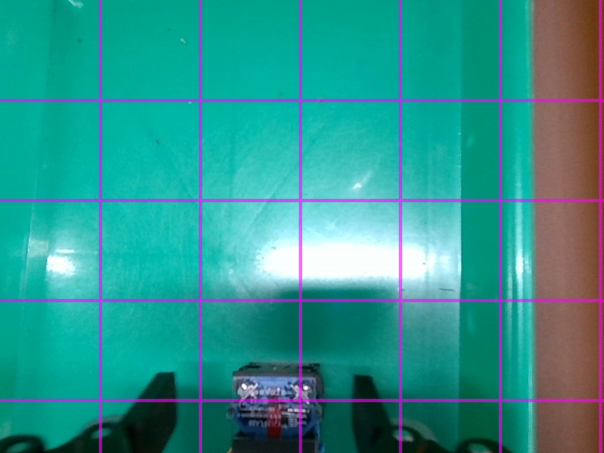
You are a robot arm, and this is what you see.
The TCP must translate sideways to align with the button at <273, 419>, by 0.3 centimetres right.
